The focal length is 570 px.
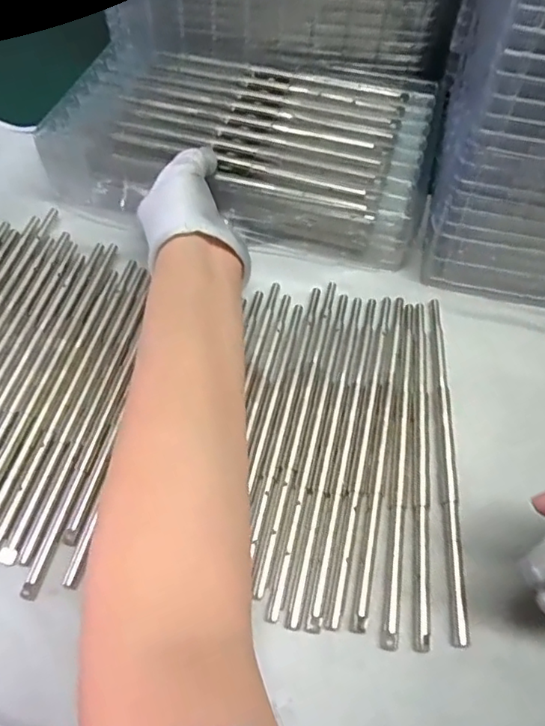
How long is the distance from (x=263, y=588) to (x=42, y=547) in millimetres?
128

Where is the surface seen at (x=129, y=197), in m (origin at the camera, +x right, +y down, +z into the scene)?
(-0.104, -0.121, 0.418)

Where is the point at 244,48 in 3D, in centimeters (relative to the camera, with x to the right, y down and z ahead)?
(-2.4, -26.6, 48.5)

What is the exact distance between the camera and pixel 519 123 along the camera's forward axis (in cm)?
29.2

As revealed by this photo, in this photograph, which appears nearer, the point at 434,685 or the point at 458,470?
the point at 434,685

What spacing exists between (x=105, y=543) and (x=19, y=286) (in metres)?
0.24

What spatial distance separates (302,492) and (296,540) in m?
0.03

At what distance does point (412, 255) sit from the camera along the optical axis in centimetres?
41.7

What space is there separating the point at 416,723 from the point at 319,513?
4.32 inches

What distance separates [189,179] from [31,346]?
0.15 metres

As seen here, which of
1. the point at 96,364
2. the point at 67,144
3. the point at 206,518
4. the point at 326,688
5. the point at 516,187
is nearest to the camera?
the point at 206,518

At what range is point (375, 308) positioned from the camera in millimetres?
397

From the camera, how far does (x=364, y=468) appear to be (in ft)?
1.11

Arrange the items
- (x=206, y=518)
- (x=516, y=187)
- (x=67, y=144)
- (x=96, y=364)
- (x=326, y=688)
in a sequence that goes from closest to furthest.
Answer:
1. (x=206, y=518)
2. (x=326, y=688)
3. (x=516, y=187)
4. (x=96, y=364)
5. (x=67, y=144)

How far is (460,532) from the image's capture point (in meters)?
0.32

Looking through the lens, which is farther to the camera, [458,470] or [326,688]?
[458,470]

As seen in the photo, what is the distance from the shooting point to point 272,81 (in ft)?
1.55

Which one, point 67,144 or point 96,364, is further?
point 67,144

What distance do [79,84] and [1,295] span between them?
0.598 ft

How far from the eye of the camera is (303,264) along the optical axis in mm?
418

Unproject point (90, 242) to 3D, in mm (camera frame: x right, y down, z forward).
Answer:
(-136, -90, 430)

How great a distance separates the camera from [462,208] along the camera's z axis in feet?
1.13

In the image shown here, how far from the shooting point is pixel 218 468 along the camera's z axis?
0.27m
